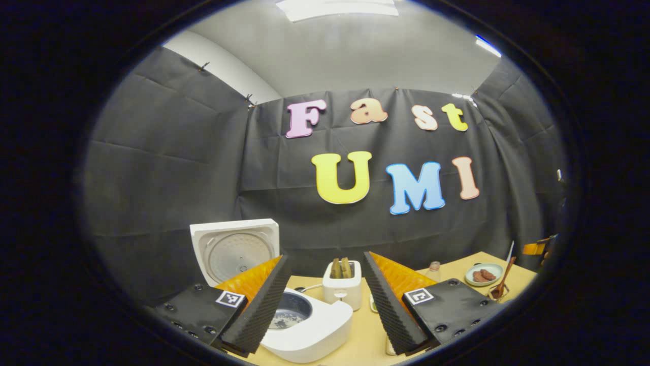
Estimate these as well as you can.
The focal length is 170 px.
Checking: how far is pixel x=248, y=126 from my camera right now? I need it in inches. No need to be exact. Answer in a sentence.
Along the camera's viewing axis, pixel x=248, y=126 is 46in out.
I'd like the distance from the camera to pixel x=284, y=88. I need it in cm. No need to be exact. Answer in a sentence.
From where the picture was taken, pixel x=284, y=88 is about 249cm away.
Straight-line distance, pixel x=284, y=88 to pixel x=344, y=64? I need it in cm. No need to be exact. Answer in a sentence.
Taking depth into account, pixel x=284, y=88 and pixel x=344, y=64 are 128cm apart.
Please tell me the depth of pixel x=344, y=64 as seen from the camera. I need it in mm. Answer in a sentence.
The camera sees pixel x=344, y=64 at a depth of 1795mm.
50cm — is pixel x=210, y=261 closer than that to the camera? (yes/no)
Yes.
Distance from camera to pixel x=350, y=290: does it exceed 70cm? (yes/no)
No.
